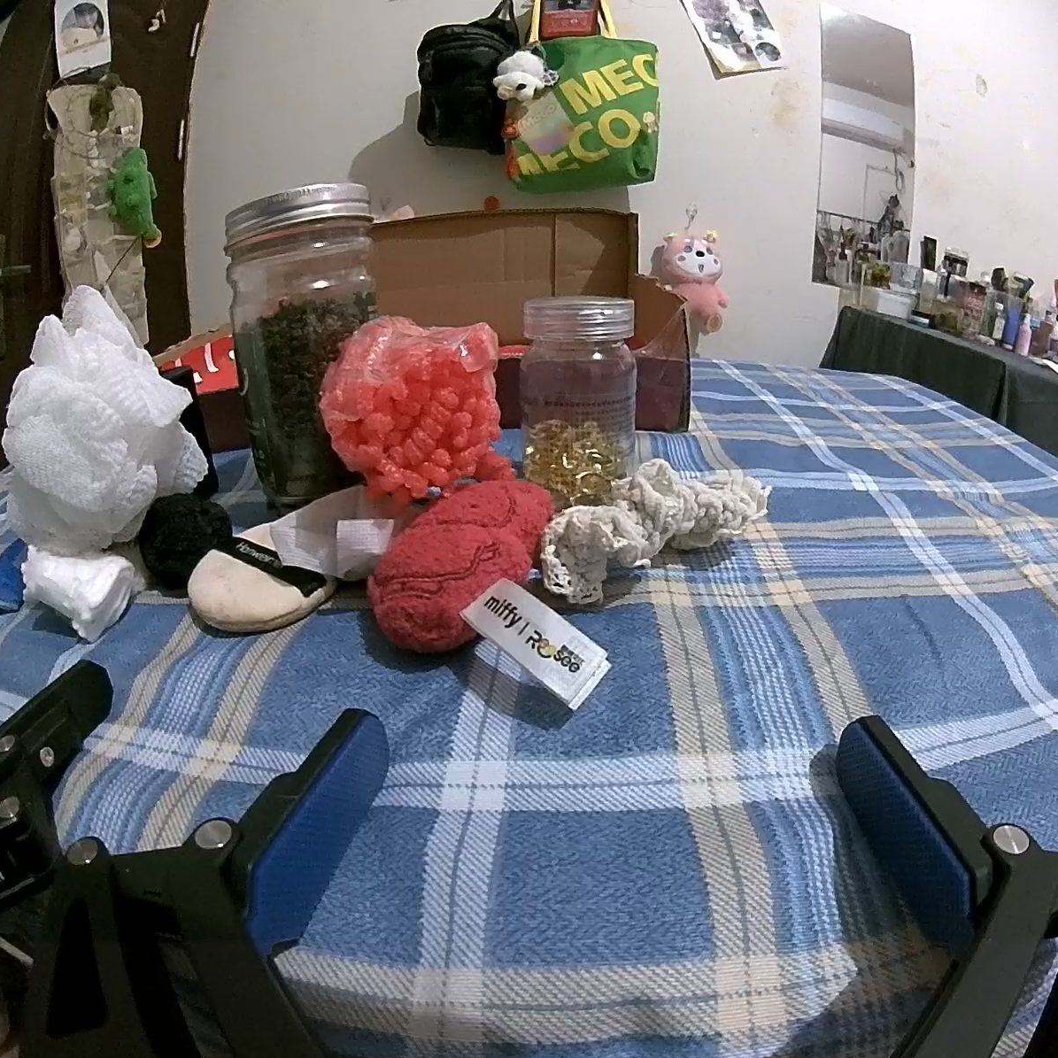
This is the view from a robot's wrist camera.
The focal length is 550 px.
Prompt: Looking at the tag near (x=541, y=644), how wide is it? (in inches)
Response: 0.5 in

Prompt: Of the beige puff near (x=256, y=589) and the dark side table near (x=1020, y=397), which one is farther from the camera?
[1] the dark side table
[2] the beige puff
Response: 1

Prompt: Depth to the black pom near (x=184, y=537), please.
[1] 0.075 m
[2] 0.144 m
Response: 2

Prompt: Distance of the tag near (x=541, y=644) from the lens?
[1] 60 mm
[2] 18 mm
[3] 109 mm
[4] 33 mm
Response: 3

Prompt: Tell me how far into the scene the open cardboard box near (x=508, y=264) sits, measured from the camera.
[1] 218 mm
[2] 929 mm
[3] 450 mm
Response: 3

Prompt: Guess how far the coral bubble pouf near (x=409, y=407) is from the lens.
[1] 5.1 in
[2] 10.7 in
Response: 1

